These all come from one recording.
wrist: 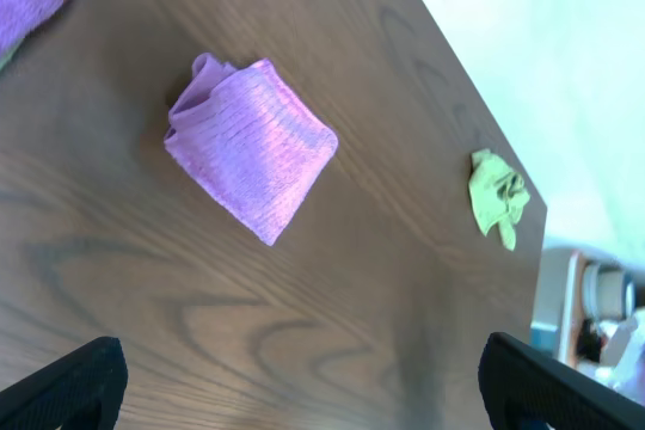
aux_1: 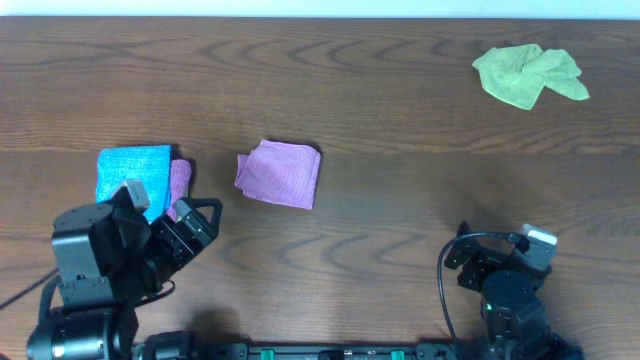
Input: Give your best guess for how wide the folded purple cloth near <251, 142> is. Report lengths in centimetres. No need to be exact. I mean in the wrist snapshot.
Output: 15cm
